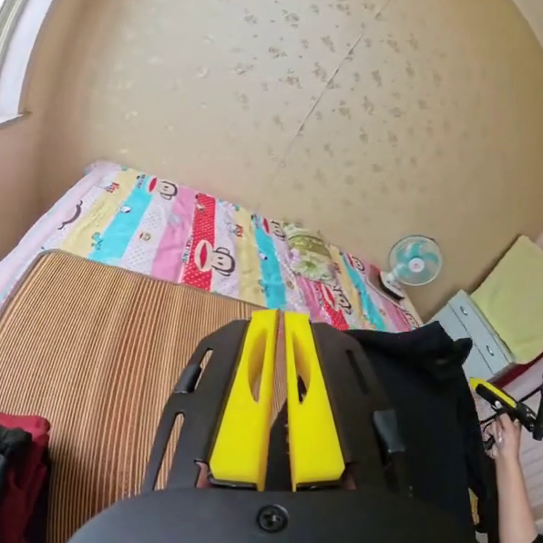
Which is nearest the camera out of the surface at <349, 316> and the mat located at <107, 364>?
mat located at <107, 364>
